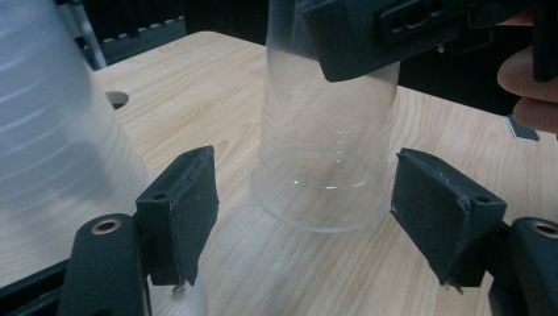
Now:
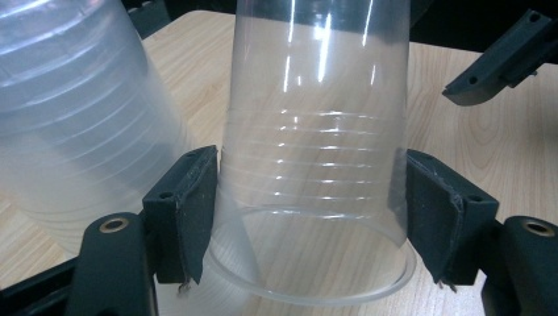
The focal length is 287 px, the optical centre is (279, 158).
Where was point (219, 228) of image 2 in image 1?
hidden
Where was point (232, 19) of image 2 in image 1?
[241, 43]
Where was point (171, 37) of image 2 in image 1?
[176, 52]
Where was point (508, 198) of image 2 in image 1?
hidden
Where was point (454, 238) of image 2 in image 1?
on the gripper
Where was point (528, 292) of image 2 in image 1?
on the gripper
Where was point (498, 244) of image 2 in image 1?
on the gripper
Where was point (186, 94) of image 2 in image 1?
[176, 109]
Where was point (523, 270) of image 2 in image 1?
on the gripper
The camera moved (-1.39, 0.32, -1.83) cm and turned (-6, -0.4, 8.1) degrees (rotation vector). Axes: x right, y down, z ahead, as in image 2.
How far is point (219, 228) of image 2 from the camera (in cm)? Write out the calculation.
Same point in image 1: hidden, so can't triangulate
Depth ~ 8.9 cm
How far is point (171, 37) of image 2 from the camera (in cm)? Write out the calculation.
Same point in image 1: (176, 52)
Lens distortion: small
Without the rotation = (176, 52) rotated by (6, 0.4, -8.1) degrees = (157, 33)
Parallax in x = 157 - 171 = -14 px
Pixels from centre = 157 - 279 = -122 px
Depth = (focal length * move right - pixels from centre * move ahead) / parallax = (287 * (-1.39) - (-122) * (-1.83)) / (-14) = (-398.93 - 223.26) / (-14) = -622.19 / (-14) = 44.4 cm
